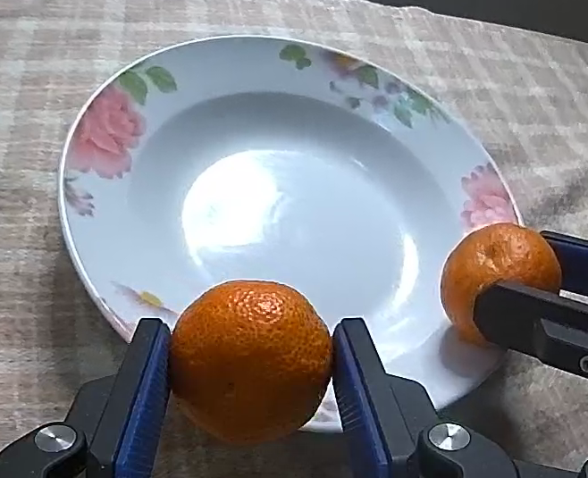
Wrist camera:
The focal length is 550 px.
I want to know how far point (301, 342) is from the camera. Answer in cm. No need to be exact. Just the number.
11
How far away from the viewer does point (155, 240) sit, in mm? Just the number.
184
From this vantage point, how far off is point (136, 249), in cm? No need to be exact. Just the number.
17
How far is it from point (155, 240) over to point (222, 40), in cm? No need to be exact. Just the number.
10
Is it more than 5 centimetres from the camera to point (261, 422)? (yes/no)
yes
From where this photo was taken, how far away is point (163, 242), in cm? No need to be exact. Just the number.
19
